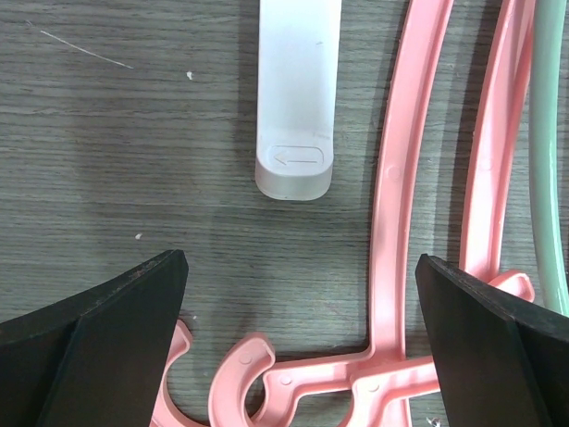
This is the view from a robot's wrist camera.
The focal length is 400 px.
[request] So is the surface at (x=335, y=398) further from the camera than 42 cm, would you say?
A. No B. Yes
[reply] A
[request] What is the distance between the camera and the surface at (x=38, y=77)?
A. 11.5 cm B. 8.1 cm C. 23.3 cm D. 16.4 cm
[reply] D
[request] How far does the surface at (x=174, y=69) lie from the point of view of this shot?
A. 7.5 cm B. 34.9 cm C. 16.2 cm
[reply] C
